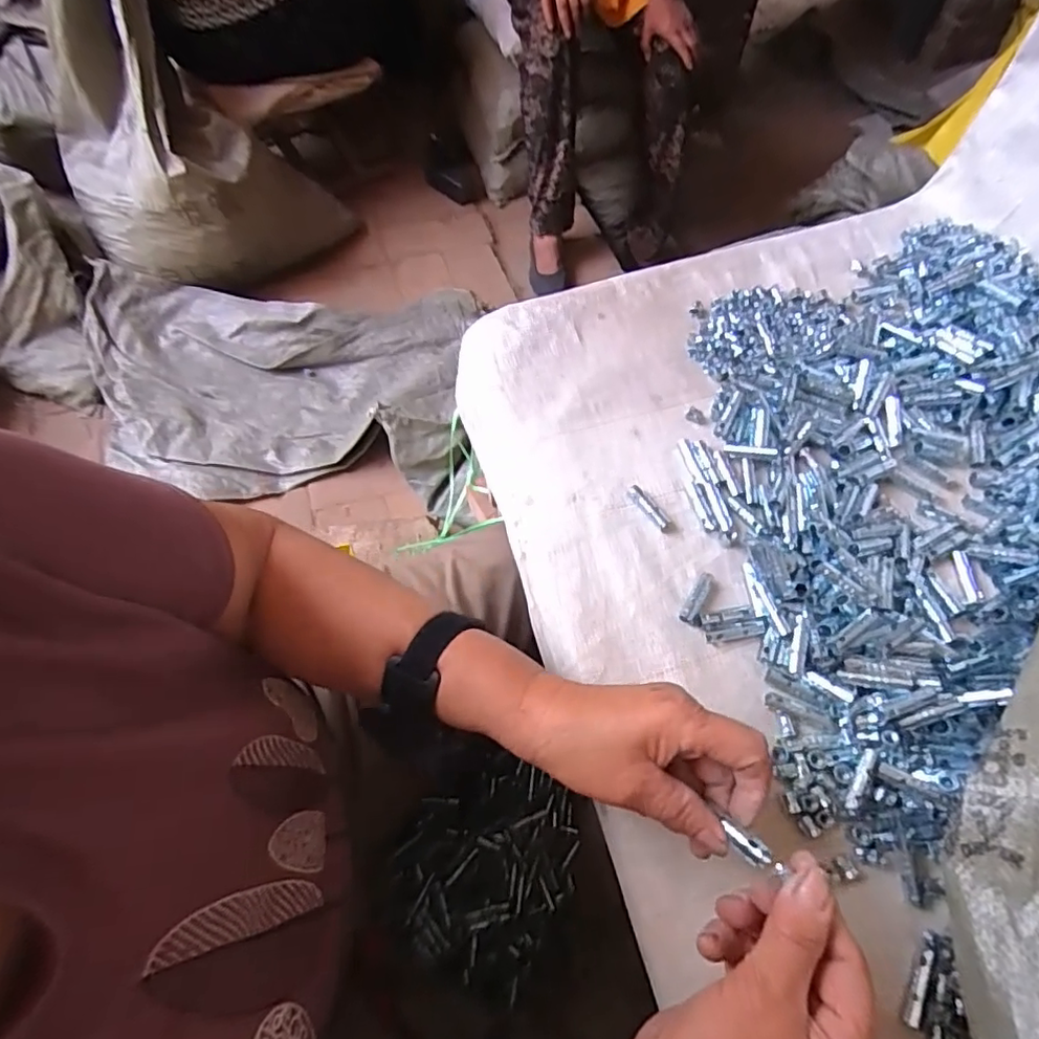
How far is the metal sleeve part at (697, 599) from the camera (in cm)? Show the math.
Edges: (709, 573), (687, 624)
Physical span ~ 4.1 cm
Span in the image = sqrt((709 - 687)**2 + (624 - 573)**2) = 56 px
Focal length ~ 620 px
Depth = focal length * physical span / span in the image = 620 * 4.1 / 56 = 45.4 cm
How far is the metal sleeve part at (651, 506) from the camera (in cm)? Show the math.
Edges: (630, 486), (671, 532)
Physical span ~ 4.9 cm
Span in the image = sqrt((671 - 630)**2 + (532 - 486)**2) = 62 px
Depth = focal length * physical span / span in the image = 620 * 4.9 / 62 = 49.0 cm
